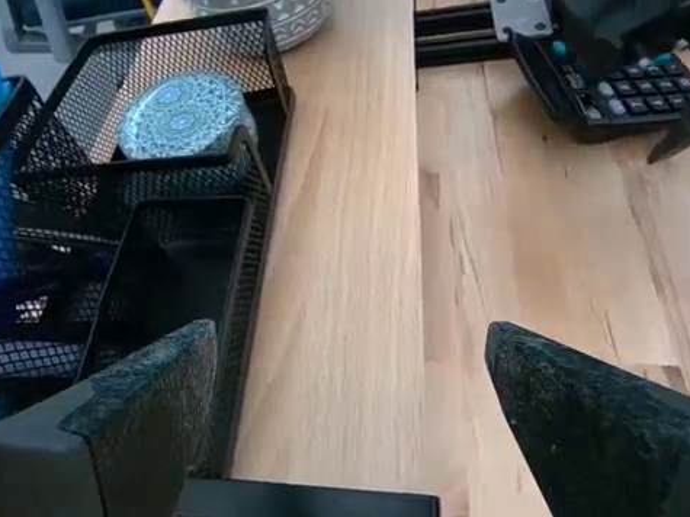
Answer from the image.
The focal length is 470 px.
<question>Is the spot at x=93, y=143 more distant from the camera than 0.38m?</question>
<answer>no</answer>
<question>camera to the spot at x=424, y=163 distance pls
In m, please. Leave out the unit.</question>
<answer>0.427</answer>
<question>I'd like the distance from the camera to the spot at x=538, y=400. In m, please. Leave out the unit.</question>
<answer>0.089</answer>
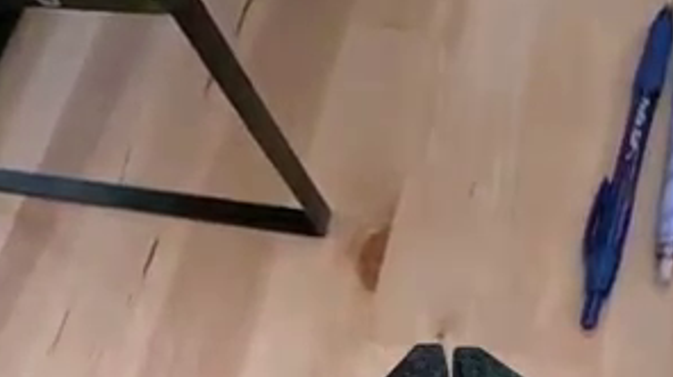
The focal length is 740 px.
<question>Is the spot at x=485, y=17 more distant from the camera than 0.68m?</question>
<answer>no</answer>
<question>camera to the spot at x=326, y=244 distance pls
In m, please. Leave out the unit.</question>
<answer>0.300</answer>
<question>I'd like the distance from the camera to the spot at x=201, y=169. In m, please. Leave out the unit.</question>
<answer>0.333</answer>
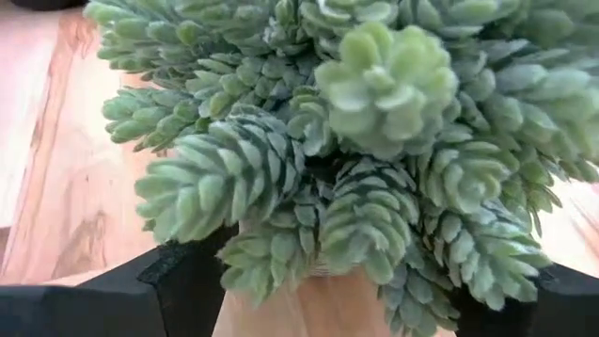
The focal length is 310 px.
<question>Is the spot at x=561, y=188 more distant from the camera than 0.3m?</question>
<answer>no</answer>
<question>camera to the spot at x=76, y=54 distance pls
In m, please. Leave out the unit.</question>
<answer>0.219</answer>
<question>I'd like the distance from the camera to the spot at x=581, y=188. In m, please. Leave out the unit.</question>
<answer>0.202</answer>
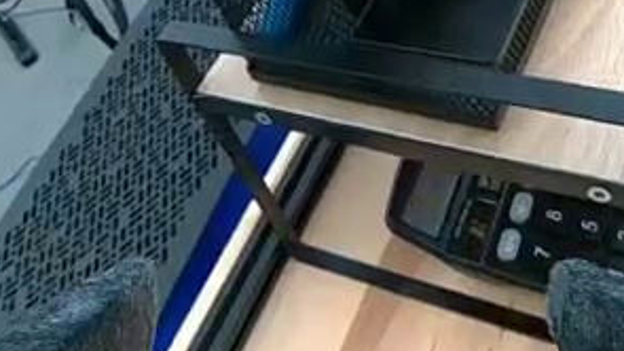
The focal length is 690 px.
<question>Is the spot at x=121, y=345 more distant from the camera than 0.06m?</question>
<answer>yes</answer>
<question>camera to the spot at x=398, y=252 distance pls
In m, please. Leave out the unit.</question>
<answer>0.383</answer>
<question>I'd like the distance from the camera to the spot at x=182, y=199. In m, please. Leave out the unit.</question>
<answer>0.652</answer>
